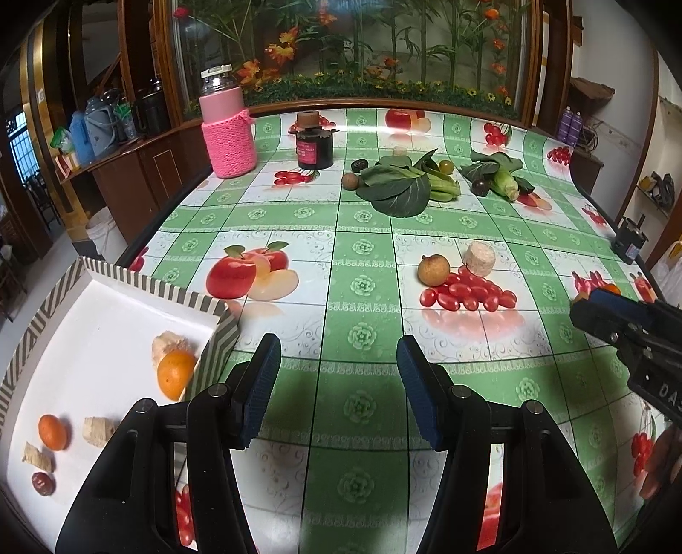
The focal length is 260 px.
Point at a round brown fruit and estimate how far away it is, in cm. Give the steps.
Pixel: (434, 268)
Edge pixels: (433, 254), (433, 286)
Span in pixels = 286 − 254 = 32 px
True span ≈ 2.6 cm
Distance from the camera = focal length × true span / span in pixels = 260 × 2.6 / 32 = 21.1 cm
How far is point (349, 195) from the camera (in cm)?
32.3
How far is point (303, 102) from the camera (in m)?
0.93
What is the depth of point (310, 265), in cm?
23.8
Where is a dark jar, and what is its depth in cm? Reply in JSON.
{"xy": [313, 141], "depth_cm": 34.7}
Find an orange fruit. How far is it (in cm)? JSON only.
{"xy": [176, 368], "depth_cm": 13.1}
